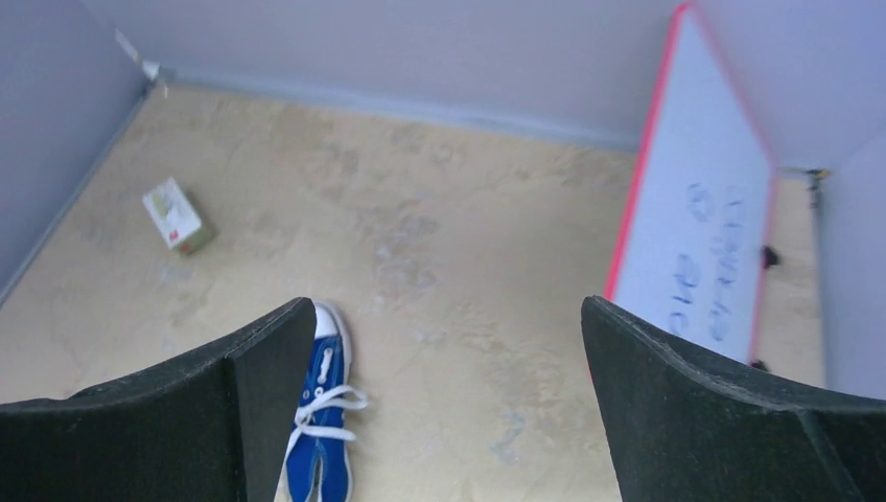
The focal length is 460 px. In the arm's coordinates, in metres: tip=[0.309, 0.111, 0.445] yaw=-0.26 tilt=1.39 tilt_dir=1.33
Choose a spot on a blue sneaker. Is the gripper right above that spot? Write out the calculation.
Blue sneaker: pixel (318, 468)
Going straight down, the gripper lands at: (481, 448)
Error right in the picture ≈ -0.181 m
Error up in the picture ≈ -0.023 m
Picture right, in the arm's axes = (cos(yaw), sin(yaw)) = (cos(-0.26), sin(-0.26)) = (0.966, -0.257)
Picture up, in the arm's axes = (-sin(yaw), cos(yaw)) = (0.257, 0.966)
Move = error right · picture right + error up · picture up = -0.181 · (0.966, -0.257) + (-0.023) · (0.257, 0.966) = (-0.181, 0.024) m
New position = tip + move = (0.309, 0.111) + (-0.181, 0.024) = (0.128, 0.135) m
Distance to move = √((-0.181)² + 0.024²) = 0.183 m
Lined up (within 0.02 m)? 0.183 ≥ 0.02, so no
